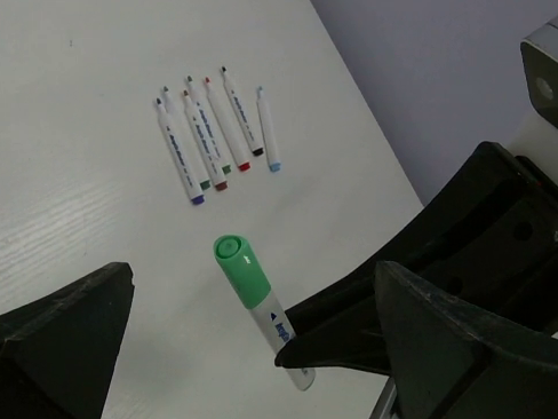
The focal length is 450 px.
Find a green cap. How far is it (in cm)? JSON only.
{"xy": [232, 250], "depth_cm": 15.2}
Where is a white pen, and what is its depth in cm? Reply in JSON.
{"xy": [252, 135], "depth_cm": 51.7}
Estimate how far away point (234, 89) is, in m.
0.521
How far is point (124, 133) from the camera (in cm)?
40.5
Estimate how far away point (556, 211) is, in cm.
16.4
